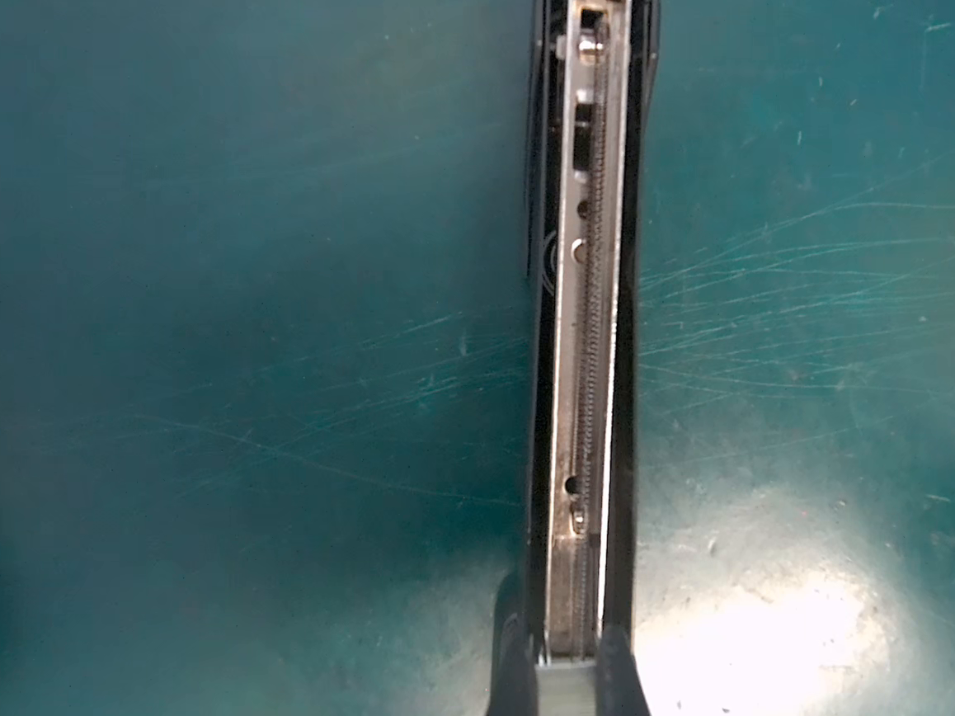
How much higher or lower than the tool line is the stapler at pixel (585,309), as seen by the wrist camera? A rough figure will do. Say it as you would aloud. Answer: up: four centimetres
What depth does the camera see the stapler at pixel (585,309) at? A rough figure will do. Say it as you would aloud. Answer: twelve centimetres
